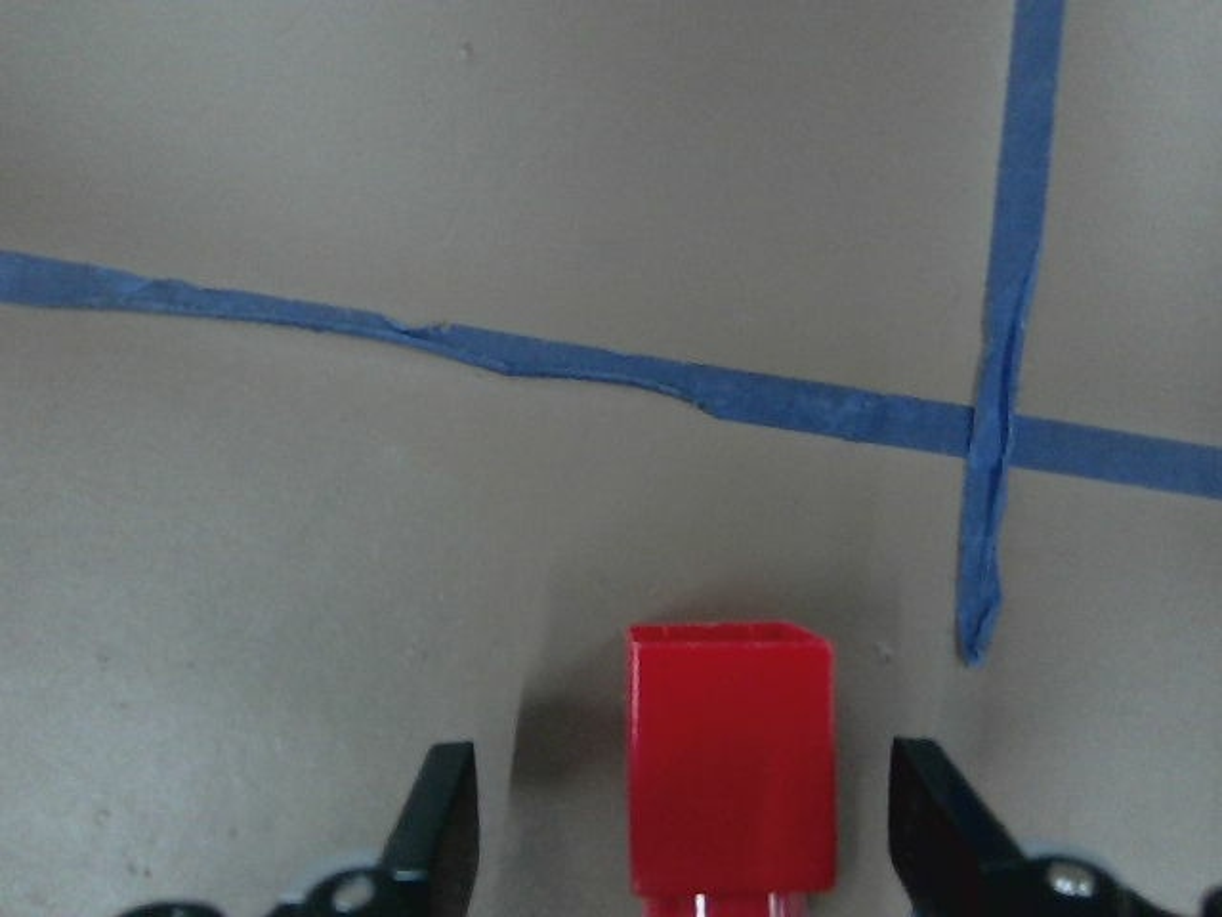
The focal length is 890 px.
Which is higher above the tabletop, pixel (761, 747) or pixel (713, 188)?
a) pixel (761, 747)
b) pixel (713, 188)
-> a
